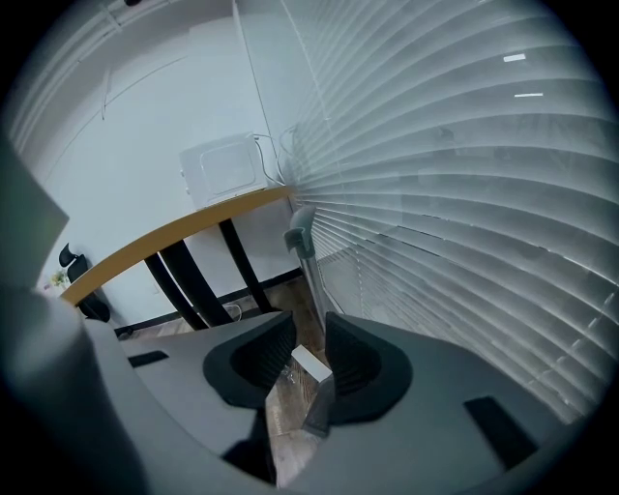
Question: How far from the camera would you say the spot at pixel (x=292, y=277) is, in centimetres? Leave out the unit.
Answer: 123

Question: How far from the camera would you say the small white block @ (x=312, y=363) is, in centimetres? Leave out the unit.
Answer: 58

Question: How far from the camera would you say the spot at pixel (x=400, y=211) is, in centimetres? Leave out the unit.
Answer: 17

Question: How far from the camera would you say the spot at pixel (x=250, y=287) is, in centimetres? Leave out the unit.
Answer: 81

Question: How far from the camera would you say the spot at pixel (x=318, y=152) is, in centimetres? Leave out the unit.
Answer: 30

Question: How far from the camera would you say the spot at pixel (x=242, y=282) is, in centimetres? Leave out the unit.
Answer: 108

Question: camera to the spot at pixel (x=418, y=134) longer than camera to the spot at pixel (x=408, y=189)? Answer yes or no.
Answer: No

